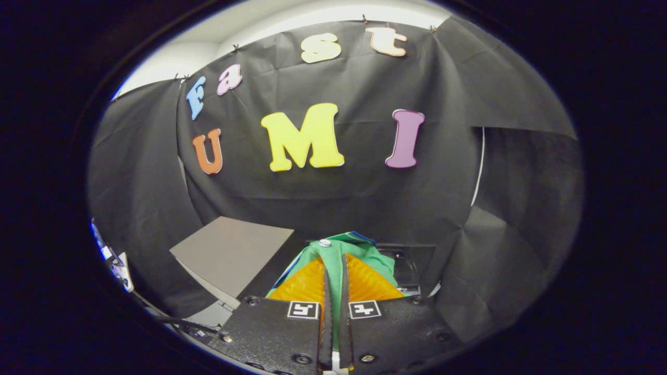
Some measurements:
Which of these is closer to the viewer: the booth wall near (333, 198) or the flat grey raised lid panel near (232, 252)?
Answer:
flat grey raised lid panel
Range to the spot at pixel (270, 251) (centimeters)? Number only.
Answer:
40.6
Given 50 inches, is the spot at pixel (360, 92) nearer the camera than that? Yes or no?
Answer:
Yes.
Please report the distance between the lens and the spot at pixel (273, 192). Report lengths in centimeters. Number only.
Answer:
81.6
